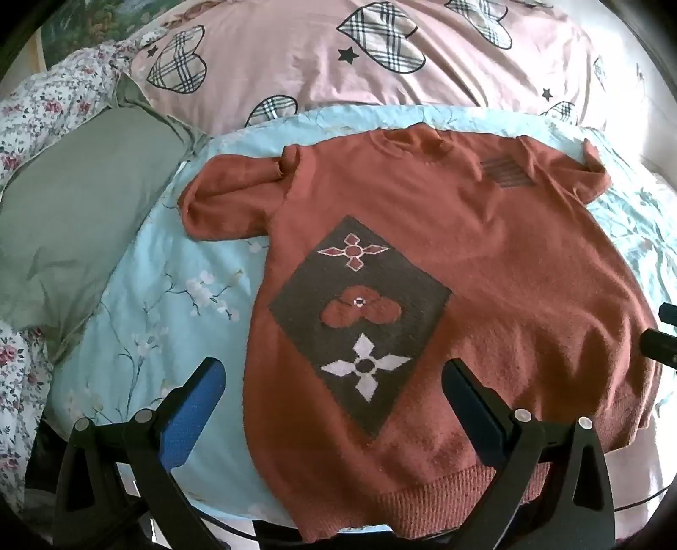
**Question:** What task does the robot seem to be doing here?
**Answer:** It looks like it's handling or folding a sweater laid out on a bed.

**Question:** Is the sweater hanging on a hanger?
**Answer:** No, it's lying spread out on the bed.

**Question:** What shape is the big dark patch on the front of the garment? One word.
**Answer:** Diamond

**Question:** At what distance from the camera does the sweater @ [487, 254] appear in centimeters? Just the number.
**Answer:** 26.0

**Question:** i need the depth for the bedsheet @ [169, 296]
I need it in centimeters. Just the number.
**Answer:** 29.0

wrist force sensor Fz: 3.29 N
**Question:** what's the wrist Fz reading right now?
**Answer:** 3.29 N

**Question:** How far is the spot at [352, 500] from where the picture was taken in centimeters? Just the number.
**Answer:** 13.9

